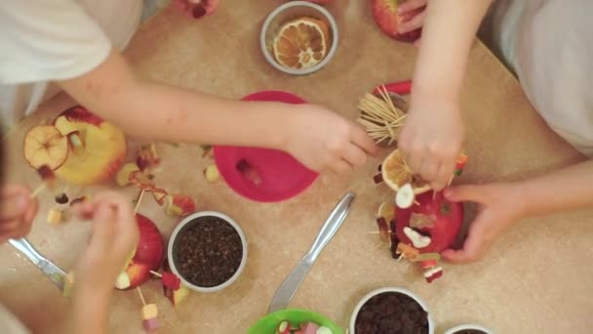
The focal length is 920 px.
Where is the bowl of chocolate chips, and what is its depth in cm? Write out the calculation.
Pixel: (207, 251)
Opposite edges: (200, 291), (214, 211)
Size in pixels = √((214 - 200)² + (291 - 211)²) = 81 px
True size ≈ 9.3 cm
Depth = focal length · true size / size in pixels = 920 · 9.3 / 81 = 105.6 cm
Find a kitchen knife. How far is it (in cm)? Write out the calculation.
Pixel: (312, 254)
Opposite edges: (270, 313), (353, 193)
Size in pixels = √((353 - 270)² + (313 - 193)²) = 146 px
True size ≈ 16.7 cm
Depth = focal length · true size / size in pixels = 920 · 16.7 / 146 = 105.2 cm
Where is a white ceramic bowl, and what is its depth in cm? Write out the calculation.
Pixel: (189, 223)
Opposite edges: (194, 213), (218, 290)
Size in pixels = √((218 - 194)² + (290 - 213)²) = 81 px
True size ≈ 9.2 cm
Depth = focal length · true size / size in pixels = 920 · 9.2 / 81 = 104.5 cm
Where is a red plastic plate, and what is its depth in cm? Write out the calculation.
Pixel: (264, 164)
Opposite edges: (261, 92), (266, 201)
Size in pixels = √((266 - 261)² + (201 - 92)²) = 109 px
True size ≈ 12.8 cm
Depth = focal length · true size / size in pixels = 920 · 12.8 / 109 = 108.0 cm
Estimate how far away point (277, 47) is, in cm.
110.3
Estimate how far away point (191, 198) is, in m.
1.075
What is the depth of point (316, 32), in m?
1.097
